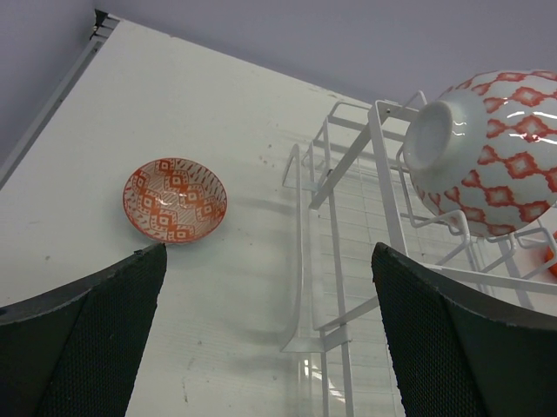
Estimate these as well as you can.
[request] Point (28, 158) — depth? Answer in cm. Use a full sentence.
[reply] The distance between the lens and point (28, 158) is 42.2 centimeters.
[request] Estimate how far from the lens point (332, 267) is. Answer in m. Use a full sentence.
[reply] The estimated depth of point (332, 267) from the camera is 0.476 meters.
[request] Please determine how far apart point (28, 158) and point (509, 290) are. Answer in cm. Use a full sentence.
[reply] The real-world distance between point (28, 158) and point (509, 290) is approximately 73.4 centimeters.
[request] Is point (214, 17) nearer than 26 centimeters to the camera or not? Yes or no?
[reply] No.
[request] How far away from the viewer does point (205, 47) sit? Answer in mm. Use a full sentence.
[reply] The camera sees point (205, 47) at a depth of 656 millimeters.
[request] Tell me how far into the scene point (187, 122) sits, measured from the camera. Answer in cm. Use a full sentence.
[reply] Point (187, 122) has a depth from the camera of 53.3 centimeters.
